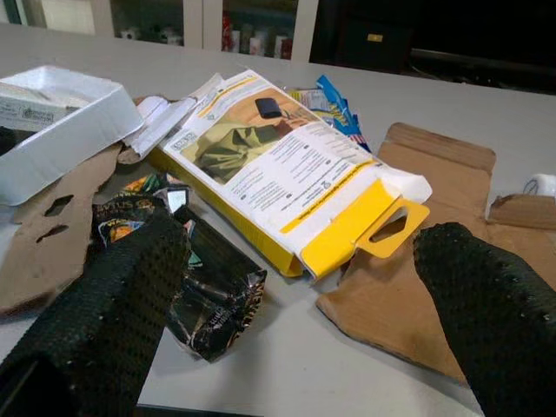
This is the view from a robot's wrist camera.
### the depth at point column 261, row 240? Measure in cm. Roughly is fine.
About 20 cm.

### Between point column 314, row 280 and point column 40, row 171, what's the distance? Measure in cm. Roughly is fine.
Estimated: 19 cm.

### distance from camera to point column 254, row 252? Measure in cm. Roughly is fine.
21 cm or so.

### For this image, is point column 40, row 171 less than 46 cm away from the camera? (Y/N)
Y.

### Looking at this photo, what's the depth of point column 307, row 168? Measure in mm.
Around 227 mm.

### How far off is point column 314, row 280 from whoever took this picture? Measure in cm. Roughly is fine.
Roughly 20 cm from the viewpoint.

